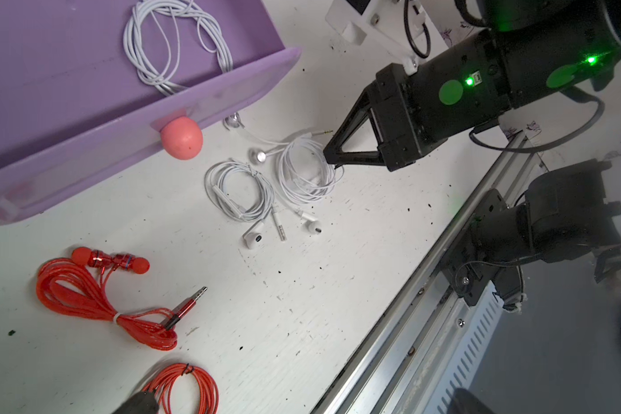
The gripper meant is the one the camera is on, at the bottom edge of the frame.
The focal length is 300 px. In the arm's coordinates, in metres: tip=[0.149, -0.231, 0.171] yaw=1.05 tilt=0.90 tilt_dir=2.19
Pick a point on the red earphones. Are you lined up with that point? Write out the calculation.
Red earphones: at (98, 299)
Where the gripper would land if it went straight down: (205, 369)
Error right in the image: about -0.075 m
Error up in the image: about 0.045 m
Image right, in the arm's axes = (cos(yaw), sin(yaw)) = (cos(1.05), sin(1.05)) = (0.498, 0.867)
Image up, in the arm's axes = (-sin(yaw), cos(yaw)) = (-0.867, 0.498)
Move = error right * image right + error up * image up = -0.075 * (0.498, 0.867) + 0.045 * (-0.867, 0.498) = (-0.076, -0.043) m
Target = tip + move = (0.149, -0.231) + (-0.076, -0.043) = (0.073, -0.274) m
Length of the move = sqrt((-0.076)^2 + (-0.043)^2) = 0.087 m
Lined up (within 0.02 m)? 0.087 >= 0.02, so no
